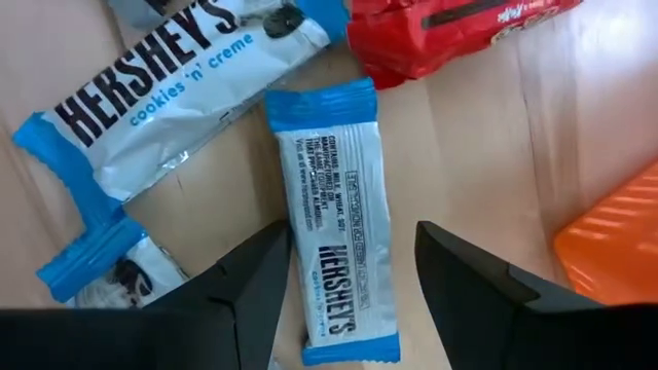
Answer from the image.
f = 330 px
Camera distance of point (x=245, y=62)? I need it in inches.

2.9 in

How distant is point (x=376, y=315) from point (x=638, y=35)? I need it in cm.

12.4 cm

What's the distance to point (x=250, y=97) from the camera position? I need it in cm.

7.8 cm

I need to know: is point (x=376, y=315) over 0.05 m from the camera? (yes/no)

Yes

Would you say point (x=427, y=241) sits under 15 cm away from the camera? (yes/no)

Yes

